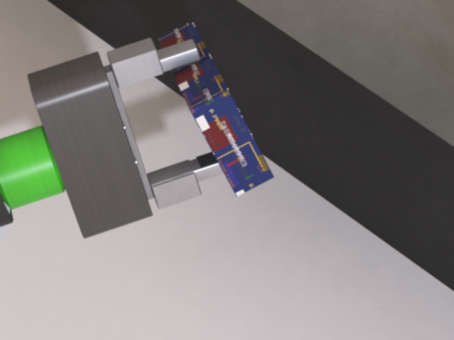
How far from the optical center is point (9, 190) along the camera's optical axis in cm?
128.5

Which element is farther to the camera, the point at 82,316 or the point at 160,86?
the point at 160,86

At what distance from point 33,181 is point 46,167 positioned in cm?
1.6

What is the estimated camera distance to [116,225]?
132.2cm

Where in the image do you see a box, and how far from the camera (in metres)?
[218, 115], 1.236 metres

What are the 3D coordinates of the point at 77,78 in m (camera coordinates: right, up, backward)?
(-0.122, 0.075, -1.263)

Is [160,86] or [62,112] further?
[160,86]

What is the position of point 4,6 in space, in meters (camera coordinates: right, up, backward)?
(-0.254, 0.188, -1.763)

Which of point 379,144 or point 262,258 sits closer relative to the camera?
point 379,144

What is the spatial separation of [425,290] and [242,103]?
26.7 centimetres

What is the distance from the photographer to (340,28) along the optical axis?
2649mm

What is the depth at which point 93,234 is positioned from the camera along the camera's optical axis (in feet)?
4.34

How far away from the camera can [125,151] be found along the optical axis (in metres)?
1.29

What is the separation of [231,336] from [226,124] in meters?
0.37

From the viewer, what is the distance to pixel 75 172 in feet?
4.23

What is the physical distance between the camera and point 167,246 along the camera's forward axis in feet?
5.25

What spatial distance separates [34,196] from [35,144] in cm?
4.4

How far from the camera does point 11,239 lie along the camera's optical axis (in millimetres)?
1609
